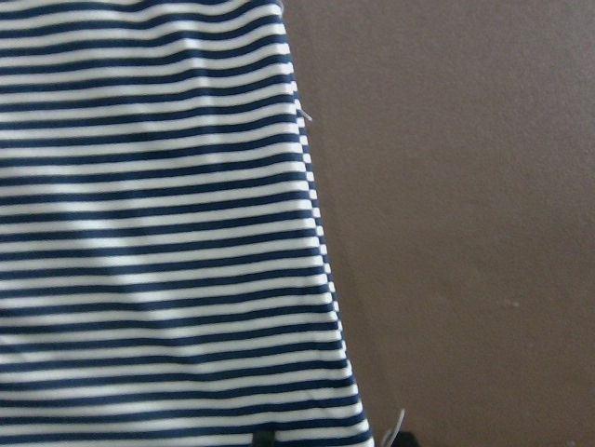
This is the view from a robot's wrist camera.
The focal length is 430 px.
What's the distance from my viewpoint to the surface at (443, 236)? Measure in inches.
6.2 inches

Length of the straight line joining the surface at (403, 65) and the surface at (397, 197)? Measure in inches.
1.9 inches

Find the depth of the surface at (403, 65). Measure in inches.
6.2 inches

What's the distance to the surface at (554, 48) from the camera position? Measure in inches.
6.3 inches

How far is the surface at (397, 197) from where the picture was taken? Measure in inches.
6.2 inches

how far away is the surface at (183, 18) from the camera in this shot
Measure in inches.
6.1 inches

